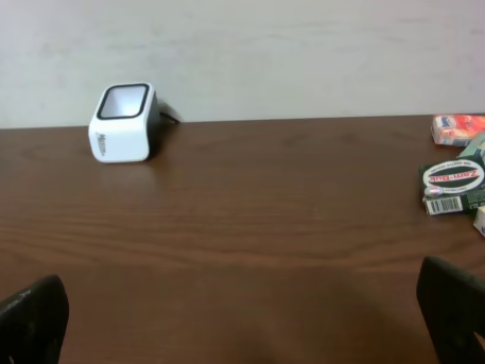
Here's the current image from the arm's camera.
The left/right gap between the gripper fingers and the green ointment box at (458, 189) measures 22.9 cm to the right.
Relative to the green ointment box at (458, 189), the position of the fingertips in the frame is lower.
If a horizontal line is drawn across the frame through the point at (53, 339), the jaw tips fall above it.
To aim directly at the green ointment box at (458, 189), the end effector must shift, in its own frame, down.
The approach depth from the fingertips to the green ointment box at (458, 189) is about 23.9 cm.
